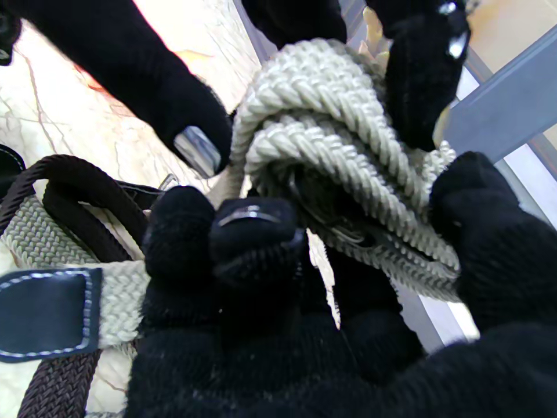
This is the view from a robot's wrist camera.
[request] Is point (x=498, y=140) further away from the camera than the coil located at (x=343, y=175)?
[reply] yes
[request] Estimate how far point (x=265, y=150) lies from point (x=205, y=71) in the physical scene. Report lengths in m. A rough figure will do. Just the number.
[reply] 0.49
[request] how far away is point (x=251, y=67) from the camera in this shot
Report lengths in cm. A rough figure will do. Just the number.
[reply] 66
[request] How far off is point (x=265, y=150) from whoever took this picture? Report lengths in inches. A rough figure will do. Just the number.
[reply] 4
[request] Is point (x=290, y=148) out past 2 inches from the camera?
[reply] yes
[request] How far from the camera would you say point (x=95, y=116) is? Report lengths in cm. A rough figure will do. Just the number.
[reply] 33
